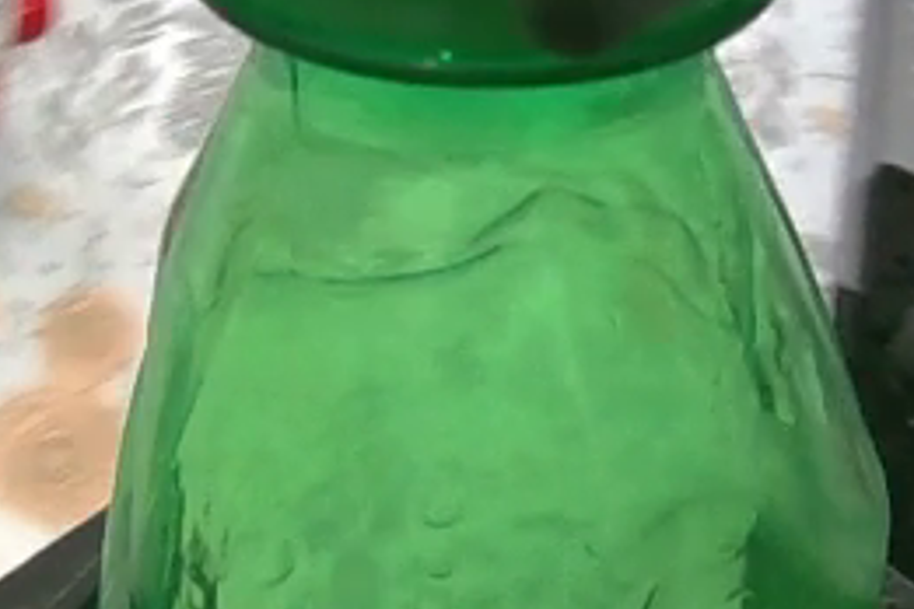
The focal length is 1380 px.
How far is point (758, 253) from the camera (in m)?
0.087
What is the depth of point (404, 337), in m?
0.079
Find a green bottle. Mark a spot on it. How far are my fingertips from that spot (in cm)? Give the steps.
Where the fingertips would meet: pixel (467, 521), depth ≈ 14.9 cm
Green bottle: pixel (502, 509), depth ≈ 8.1 cm
Ahead = object depth − fingertip depth = 8.1 − 14.9 = -6.8 cm
Right of the fingertips ≈ 0.3 cm
Down from the fingertips ≈ -0.9 cm
Straight-line distance = √(ahead² + right² + down²) = √((-6.8)² + 0.3² + (-0.9)²) = 6.9 cm
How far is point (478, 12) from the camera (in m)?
0.071
